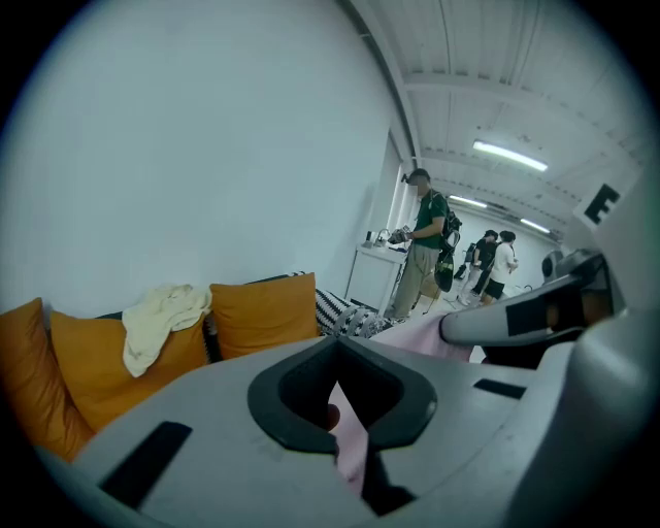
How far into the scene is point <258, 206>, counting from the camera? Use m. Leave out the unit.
0.61
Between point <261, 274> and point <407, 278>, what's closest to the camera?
point <261, 274>
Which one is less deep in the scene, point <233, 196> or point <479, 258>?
point <233, 196>
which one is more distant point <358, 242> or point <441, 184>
point <441, 184>
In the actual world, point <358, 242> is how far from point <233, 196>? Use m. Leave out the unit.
1.32
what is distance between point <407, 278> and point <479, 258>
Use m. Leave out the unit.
2.38
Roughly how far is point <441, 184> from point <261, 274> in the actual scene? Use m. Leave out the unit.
5.31
